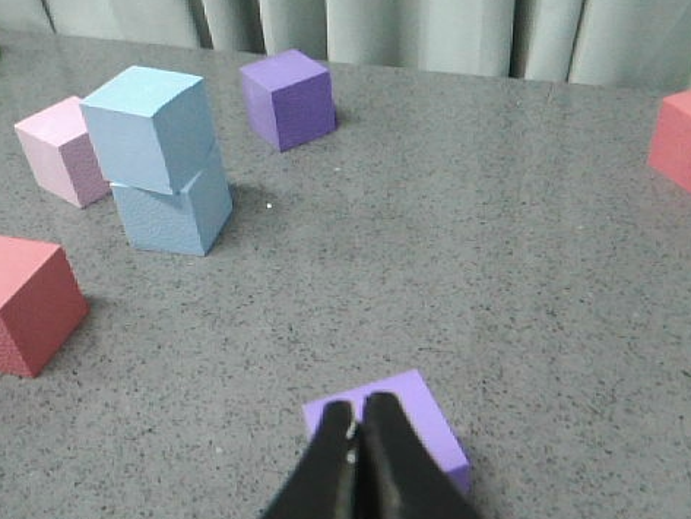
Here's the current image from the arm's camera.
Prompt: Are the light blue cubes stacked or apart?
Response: They are stacked, one on top of the other.

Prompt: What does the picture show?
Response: It shows several colored cubes on a speckled gray surface, with a dark gripper at the bottom edge.

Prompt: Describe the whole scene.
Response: Pink, light blue, purple and red cubes are spread over a speckled gray surface, with two light blue ones stacked at the left. A dark gripper reaches in from the bottom, in front of a purple cube. Pale, curtain-like folds run along the back.

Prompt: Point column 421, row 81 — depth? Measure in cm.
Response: 73.0 centimetres

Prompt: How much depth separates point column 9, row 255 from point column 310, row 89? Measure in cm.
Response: 17.1 centimetres

